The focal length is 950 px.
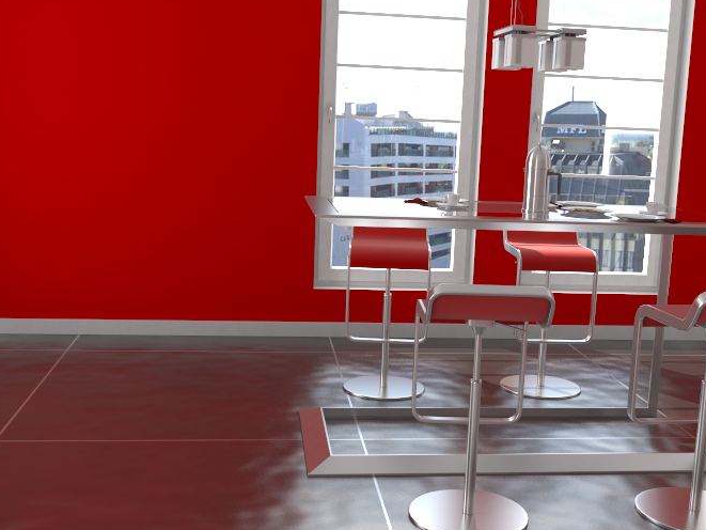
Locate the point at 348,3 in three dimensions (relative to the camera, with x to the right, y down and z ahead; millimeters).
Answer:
(-24, -1571, 5722)

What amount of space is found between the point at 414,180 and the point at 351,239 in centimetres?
127

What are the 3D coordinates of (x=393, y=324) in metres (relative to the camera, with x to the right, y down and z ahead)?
(0.25, 0.37, 5.92)

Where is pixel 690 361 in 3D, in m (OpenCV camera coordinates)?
(2.01, 0.58, 5.57)

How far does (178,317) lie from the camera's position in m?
5.79

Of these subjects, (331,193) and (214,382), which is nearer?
(214,382)

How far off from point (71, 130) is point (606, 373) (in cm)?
336

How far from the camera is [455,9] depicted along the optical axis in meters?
5.79

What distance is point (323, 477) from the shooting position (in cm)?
360

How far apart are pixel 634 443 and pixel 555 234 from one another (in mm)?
1306

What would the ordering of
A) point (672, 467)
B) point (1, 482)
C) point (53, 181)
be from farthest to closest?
point (53, 181) → point (672, 467) → point (1, 482)

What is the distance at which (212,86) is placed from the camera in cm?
560

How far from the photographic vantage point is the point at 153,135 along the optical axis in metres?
5.61

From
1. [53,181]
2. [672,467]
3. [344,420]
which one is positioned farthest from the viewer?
[53,181]

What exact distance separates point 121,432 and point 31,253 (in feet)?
6.60

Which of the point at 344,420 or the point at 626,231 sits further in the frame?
the point at 344,420

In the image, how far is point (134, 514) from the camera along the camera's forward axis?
322 centimetres

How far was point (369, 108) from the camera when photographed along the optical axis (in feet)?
19.1

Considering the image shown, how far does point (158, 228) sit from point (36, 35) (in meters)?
1.28

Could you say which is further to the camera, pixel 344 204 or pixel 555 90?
pixel 555 90

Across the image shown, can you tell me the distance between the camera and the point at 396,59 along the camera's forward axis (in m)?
5.80

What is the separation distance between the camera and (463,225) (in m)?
3.56

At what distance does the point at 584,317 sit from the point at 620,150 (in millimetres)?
1100
